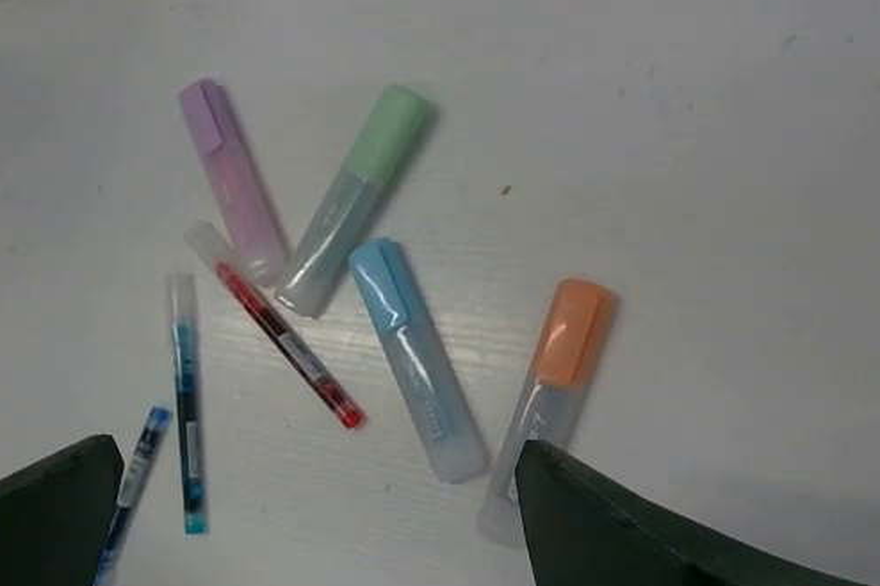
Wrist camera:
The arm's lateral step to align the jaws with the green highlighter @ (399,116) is 31 mm right.
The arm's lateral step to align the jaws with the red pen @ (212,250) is 65 mm left.
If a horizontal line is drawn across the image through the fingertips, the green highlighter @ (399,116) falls above it.
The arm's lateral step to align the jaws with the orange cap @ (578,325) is 102 mm right.
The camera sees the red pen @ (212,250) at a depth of 374 mm.
